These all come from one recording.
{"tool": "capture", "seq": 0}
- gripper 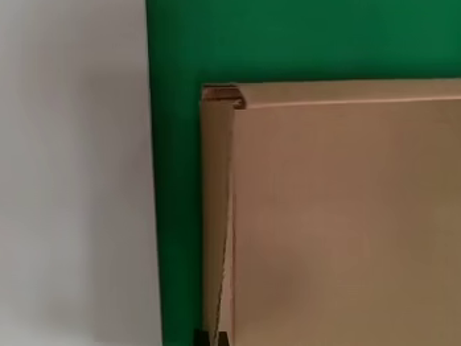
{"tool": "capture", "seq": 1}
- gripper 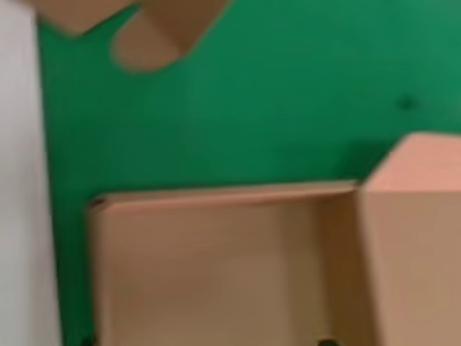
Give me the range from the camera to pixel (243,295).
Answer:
About 34.5 centimeters.
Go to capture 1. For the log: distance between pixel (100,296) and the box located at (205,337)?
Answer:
About 7.3 centimeters.
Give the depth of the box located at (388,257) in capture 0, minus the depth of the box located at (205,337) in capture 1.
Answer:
-10.1 centimeters.
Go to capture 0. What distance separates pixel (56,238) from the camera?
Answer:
About 18.9 centimeters.
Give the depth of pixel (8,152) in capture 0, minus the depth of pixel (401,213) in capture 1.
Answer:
-21.0 centimeters.
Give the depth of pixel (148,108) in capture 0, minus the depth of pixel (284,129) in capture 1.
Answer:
-18.9 centimeters.
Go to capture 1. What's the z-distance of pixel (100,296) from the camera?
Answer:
About 30.2 centimeters.
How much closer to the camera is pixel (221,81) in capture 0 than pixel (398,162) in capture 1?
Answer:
15.9 centimeters.
